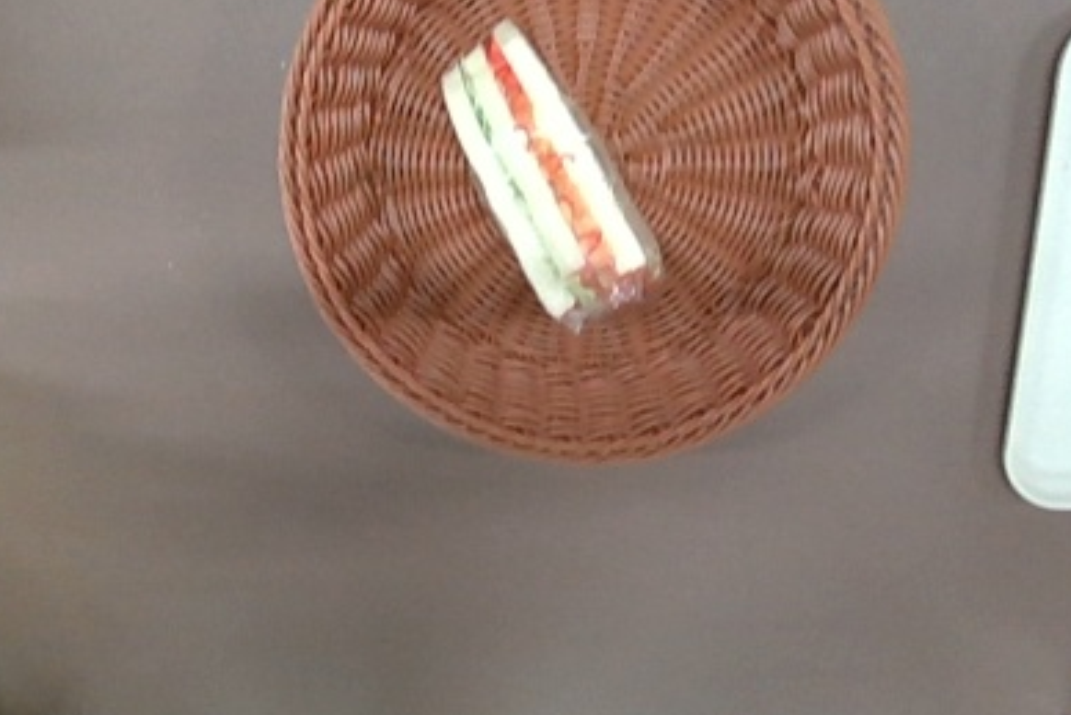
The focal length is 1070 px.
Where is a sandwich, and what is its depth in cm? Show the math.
Location: (550, 175)
Endpoints: (488, 203), (595, 145)
Size in pixels = √((595 − 488)² + (203 − 145)²) = 122 px
Physical size ≈ 5.3 cm
Depth = focal length × physical size / size in pixels = 1070 × 5.3 / 122 = 46.5 cm
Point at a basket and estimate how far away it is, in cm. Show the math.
Location: (765, 313)
Endpoints: (280, 146), (906, 146)
Size in pixels = 906 − 280 = 626 px
Physical size ≈ 29.0 cm
Depth = focal length × physical size / size in pixels = 1070 × 29.0 / 626 = 49.6 cm
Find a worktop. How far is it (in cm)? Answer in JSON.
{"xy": [161, 547], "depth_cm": 64.2}
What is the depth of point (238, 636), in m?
0.659
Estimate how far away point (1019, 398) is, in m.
0.577
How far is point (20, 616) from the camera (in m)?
0.664
